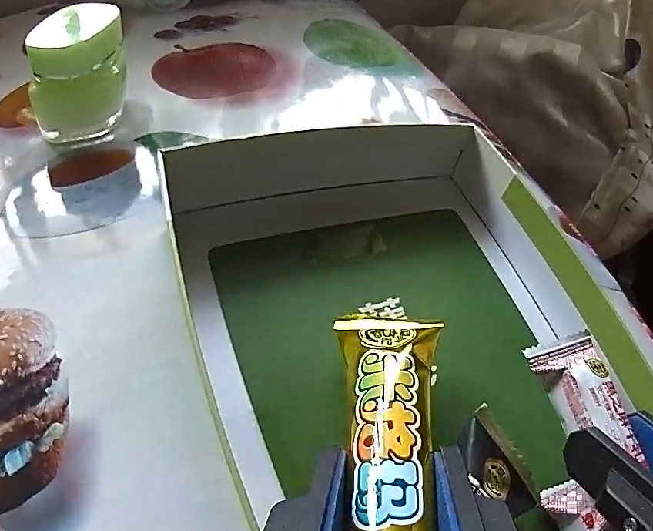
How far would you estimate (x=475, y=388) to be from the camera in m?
0.17

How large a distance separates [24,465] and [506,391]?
7.01 inches

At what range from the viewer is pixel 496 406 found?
162mm

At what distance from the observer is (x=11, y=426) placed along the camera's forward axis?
0.13m

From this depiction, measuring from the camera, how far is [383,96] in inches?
11.46

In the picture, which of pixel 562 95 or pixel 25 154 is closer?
pixel 25 154

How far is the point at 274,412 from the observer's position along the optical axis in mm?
150

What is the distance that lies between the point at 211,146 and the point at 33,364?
0.11 metres

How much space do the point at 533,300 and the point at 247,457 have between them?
13.9 centimetres

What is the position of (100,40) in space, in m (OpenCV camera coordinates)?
(-0.113, -0.114, 0.197)

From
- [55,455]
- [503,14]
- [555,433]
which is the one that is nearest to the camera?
[55,455]

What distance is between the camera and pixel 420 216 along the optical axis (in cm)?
21.8

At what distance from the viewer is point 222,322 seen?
0.551 feet

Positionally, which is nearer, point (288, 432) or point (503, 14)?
point (288, 432)

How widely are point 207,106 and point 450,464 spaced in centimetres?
23.3

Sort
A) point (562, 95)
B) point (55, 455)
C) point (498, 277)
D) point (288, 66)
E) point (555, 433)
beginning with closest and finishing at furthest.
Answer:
1. point (55, 455)
2. point (555, 433)
3. point (498, 277)
4. point (288, 66)
5. point (562, 95)

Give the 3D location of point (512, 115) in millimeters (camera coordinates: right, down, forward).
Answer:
(207, -179, 500)

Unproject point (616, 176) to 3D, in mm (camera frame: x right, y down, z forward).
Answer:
(336, -119, 481)

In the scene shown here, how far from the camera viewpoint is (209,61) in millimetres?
297

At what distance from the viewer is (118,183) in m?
0.21

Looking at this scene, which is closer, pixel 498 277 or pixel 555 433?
pixel 555 433

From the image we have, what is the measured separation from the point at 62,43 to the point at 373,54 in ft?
0.72

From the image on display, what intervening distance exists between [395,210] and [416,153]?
0.098 feet
